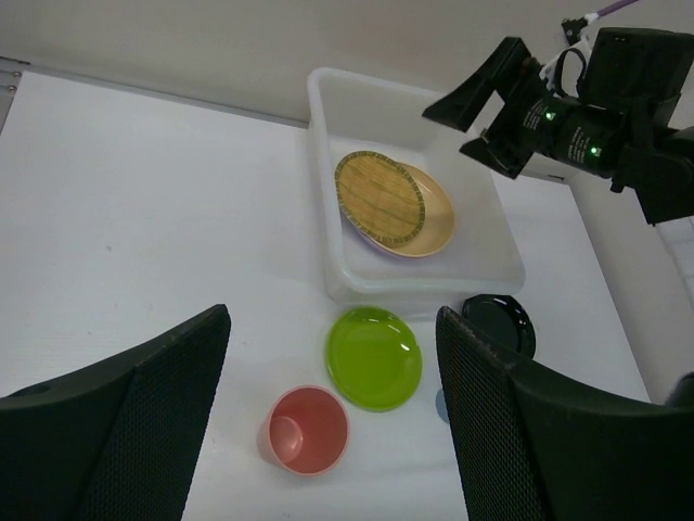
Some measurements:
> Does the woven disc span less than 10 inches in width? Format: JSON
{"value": true}
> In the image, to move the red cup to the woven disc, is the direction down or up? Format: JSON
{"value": "up"}
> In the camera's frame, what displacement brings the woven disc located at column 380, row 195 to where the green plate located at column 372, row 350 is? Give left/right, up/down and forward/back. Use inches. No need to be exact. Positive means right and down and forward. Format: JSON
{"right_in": -1, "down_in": 10, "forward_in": -4}
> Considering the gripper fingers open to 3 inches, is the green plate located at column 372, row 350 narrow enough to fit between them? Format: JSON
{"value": false}
